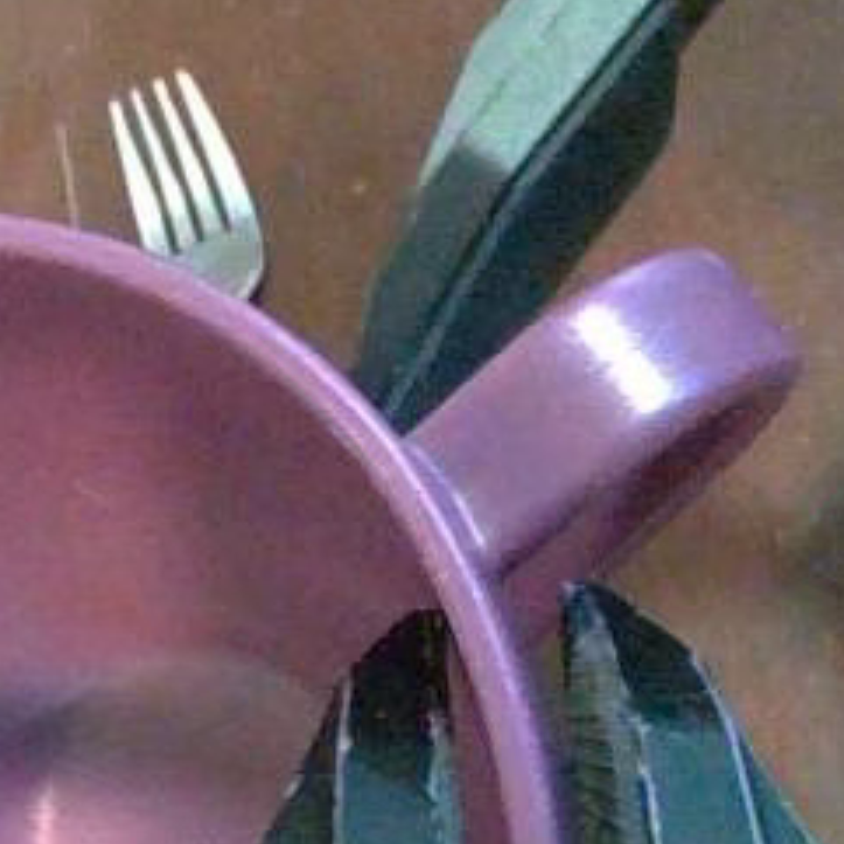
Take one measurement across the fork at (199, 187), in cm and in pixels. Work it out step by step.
True size ~ 2.5 cm
Edges: (134, 210), (240, 174)
Size in pixels = sqrt((240 - 134)**2 + (210 - 174)**2) = 112 px
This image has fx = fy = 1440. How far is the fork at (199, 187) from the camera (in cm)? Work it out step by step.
Depth = focal length * true size / size in pixels = 1440 * 2.5 / 112 = 32.1 cm
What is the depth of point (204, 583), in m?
0.141
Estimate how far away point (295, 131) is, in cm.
30.9
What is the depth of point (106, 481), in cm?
13.0
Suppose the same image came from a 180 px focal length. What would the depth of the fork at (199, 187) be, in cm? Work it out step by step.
Depth = focal length * true size / size in pixels = 180 * 2.5 / 112 = 4.0 cm
